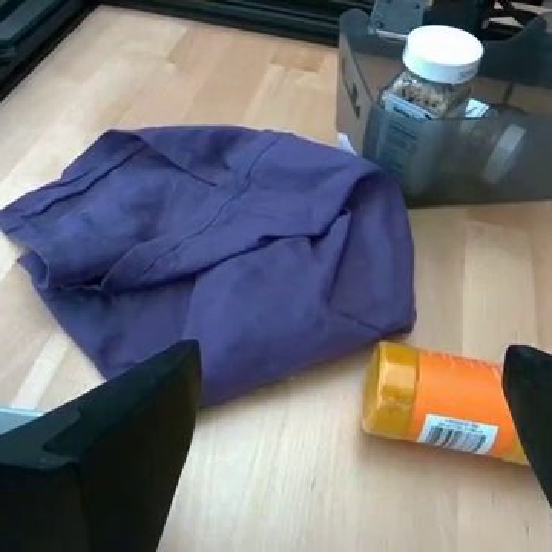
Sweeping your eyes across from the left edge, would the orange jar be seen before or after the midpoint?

After

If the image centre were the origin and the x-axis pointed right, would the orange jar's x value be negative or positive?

Positive

